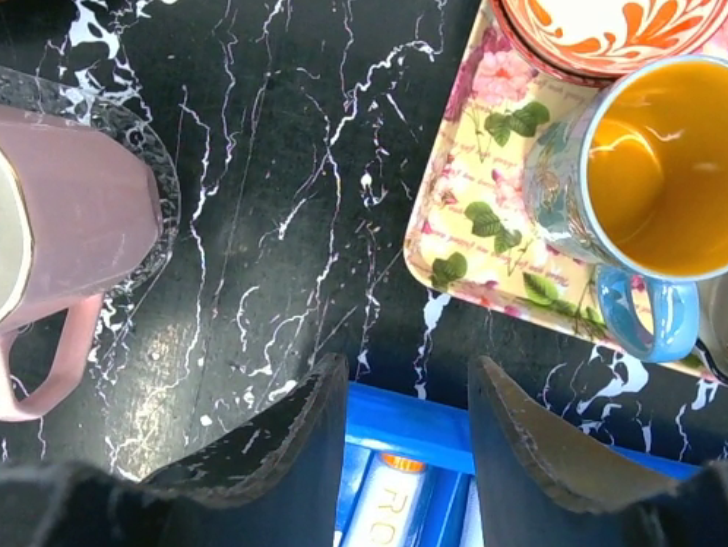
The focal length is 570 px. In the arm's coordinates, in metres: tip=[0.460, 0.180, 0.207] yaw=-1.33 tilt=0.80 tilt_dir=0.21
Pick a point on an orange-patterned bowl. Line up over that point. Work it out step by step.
Orange-patterned bowl: at (601, 8)
Going straight down, the gripper lands at: (403, 308)
Error right in the image ≈ 0.104 m
Error up in the image ≈ 0.159 m
Image right, in the arm's axes = (cos(yaw), sin(yaw)) = (cos(-1.33), sin(-1.33)) = (0.238, -0.971)
Image up, in the arm's axes = (-sin(yaw), cos(yaw)) = (0.971, 0.238)
Move = error right × image right + error up × image up = 0.104 × (0.238, -0.971) + 0.159 × (0.971, 0.238) = (0.179, -0.063) m
Target = tip + move = (0.460, 0.180) + (0.179, -0.063) = (0.639, 0.117) m
Length of the move = √(0.179² + (-0.063)²) = 0.190 m
Already lined up (within 0.02 m)? 0.190 ≥ 0.02, so no
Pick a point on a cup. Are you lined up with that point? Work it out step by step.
Cup: at (662, 183)
Going straight down, the gripper lands at: (403, 308)
Error right in the image ≈ 0.146 m
Error up in the image ≈ 0.070 m
Image right, in the arm's axes = (cos(yaw), sin(yaw)) = (cos(-1.33), sin(-1.33)) = (0.238, -0.971)
Image up, in the arm's axes = (-sin(yaw), cos(yaw)) = (0.971, 0.238)
Move = error right × image right + error up × image up = 0.146 × (0.238, -0.971) + 0.070 × (0.971, 0.238) = (0.103, -0.125) m
Target = tip + move = (0.460, 0.180) + (0.103, -0.125) = (0.563, 0.055) m
Length of the move = √(0.103² + (-0.125)²) = 0.162 m
Lined up (within 0.02 m)? 0.162 ≥ 0.02, so no
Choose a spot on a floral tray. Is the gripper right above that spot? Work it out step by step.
Floral tray: at (474, 247)
Going straight down, the gripper lands at: (403, 308)
Error right in the image ≈ 0.042 m
Error up in the image ≈ 0.035 m
Image right, in the arm's axes = (cos(yaw), sin(yaw)) = (cos(-1.33), sin(-1.33)) = (0.238, -0.971)
Image up, in the arm's axes = (-sin(yaw), cos(yaw)) = (0.971, 0.238)
Move = error right × image right + error up × image up = 0.042 × (0.238, -0.971) + 0.035 × (0.971, 0.238) = (0.044, -0.032) m
Target = tip + move = (0.460, 0.180) + (0.044, -0.032) = (0.504, 0.148) m
Length of the move = √(0.044² + (-0.032)²) = 0.054 m
Lined up (within 0.02 m)? 0.054 ≥ 0.02, so no
